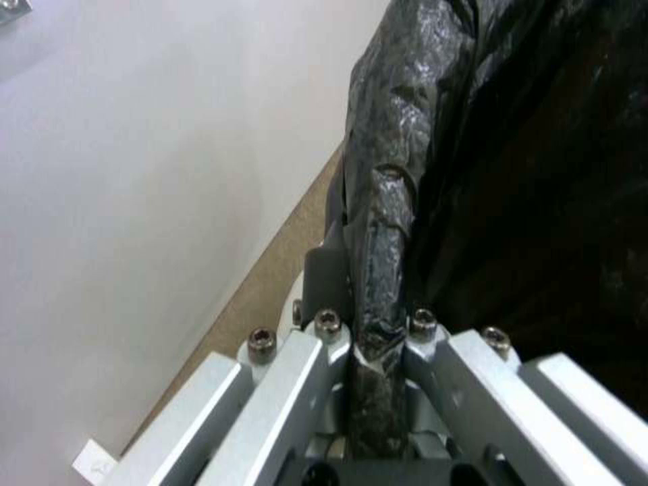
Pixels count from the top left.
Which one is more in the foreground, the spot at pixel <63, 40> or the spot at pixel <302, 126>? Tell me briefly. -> the spot at pixel <63, 40>
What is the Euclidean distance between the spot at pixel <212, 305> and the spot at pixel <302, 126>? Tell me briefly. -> That's roughly 25.1 cm.
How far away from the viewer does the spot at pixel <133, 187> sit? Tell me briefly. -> 29.9 cm, roughly.
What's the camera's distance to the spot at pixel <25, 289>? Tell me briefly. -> Its depth is about 24.8 cm.
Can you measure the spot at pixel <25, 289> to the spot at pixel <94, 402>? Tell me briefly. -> Close to 14.5 cm.
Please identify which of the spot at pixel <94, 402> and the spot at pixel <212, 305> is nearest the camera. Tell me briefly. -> The spot at pixel <94, 402>, by the look of it.
